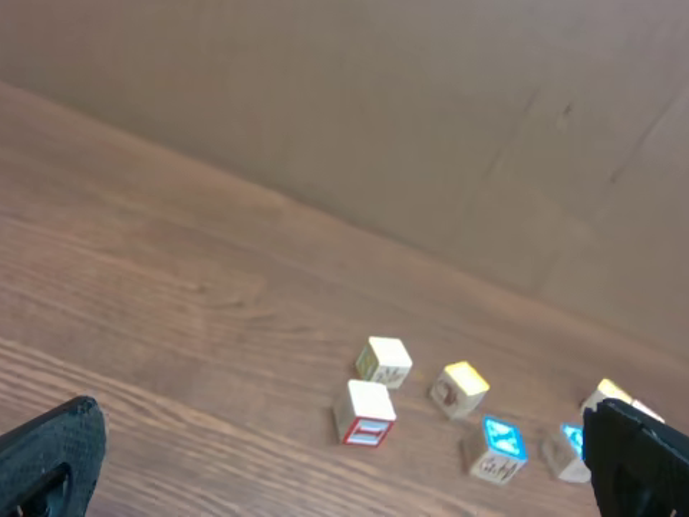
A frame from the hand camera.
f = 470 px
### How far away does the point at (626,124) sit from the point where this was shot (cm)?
It's roughly 55.3 centimetres from the lens.

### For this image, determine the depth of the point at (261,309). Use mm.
400 millimetres or so.

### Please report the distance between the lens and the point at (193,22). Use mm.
Its depth is about 557 millimetres.

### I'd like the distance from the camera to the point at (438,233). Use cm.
Approximately 63.5 centimetres.

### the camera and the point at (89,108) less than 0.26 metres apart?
No

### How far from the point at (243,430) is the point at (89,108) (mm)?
Roughly 527 millimetres in a straight line.

